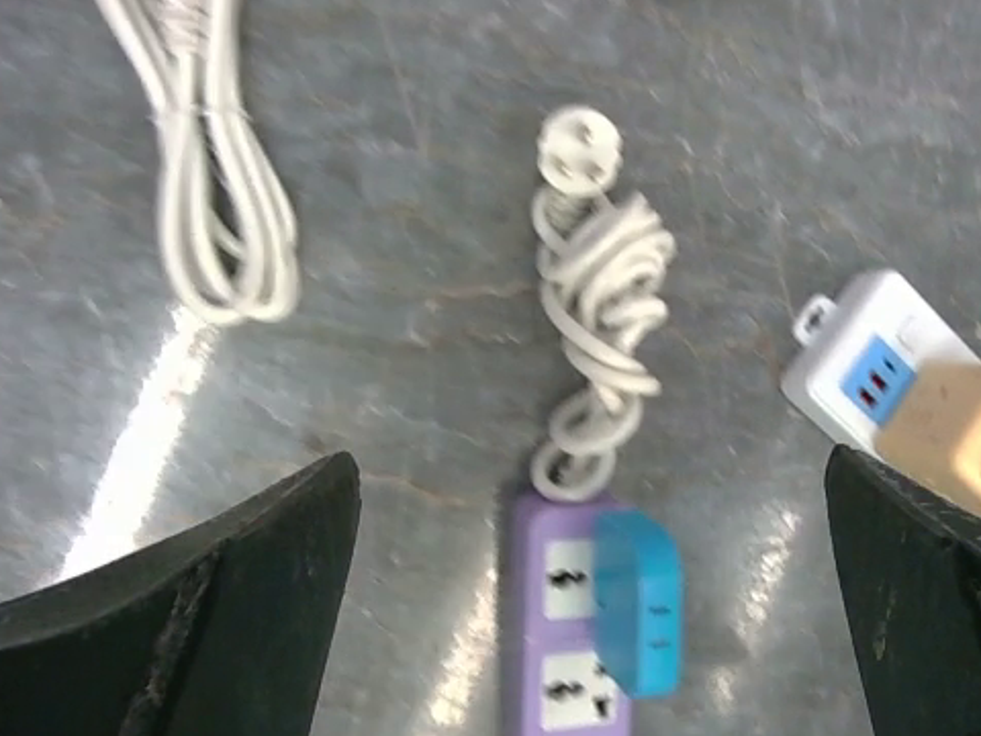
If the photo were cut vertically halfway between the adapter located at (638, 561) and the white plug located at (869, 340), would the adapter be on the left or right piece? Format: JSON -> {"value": "left"}
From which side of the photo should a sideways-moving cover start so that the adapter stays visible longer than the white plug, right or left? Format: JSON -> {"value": "right"}
